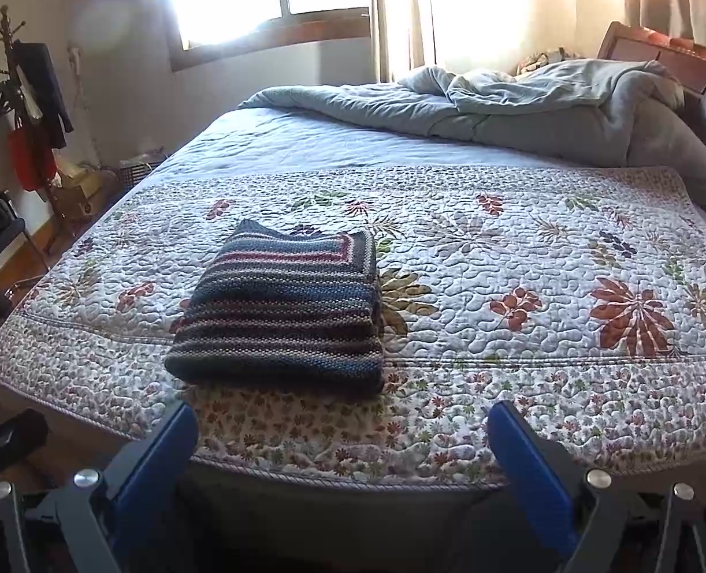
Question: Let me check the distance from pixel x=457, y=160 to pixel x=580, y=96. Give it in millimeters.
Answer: The distance is about 471mm.

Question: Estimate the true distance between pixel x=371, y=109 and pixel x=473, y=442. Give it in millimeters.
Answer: Just about 1191mm.

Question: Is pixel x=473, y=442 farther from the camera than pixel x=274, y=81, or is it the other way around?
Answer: I think pixel x=274, y=81.

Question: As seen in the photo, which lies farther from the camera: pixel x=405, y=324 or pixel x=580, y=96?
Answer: Pixel x=580, y=96 is the farther one.

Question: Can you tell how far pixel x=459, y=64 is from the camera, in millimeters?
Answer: Close to 1793mm.

